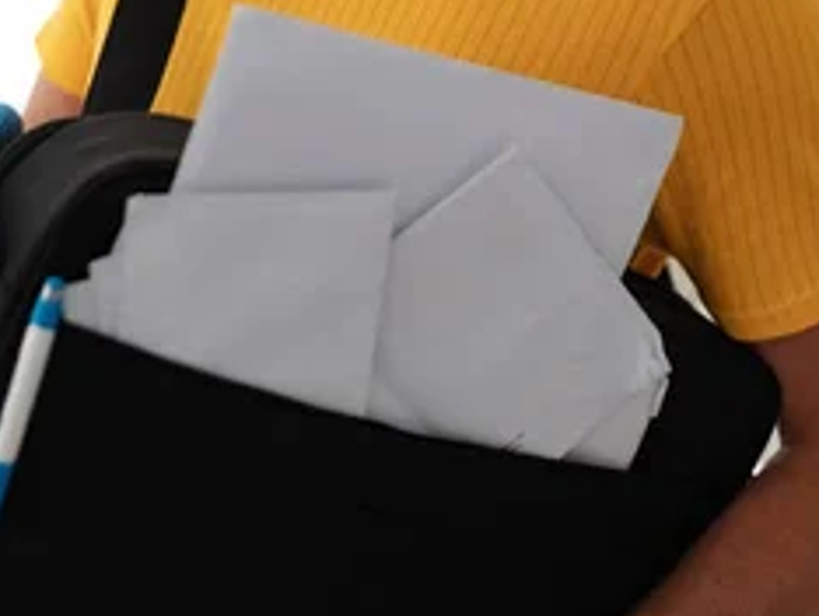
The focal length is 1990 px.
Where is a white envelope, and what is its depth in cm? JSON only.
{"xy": [414, 127], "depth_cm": 78.3}
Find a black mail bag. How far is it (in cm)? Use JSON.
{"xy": [204, 512], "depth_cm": 86.2}
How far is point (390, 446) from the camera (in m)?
0.848
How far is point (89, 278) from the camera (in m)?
0.807
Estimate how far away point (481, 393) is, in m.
0.843
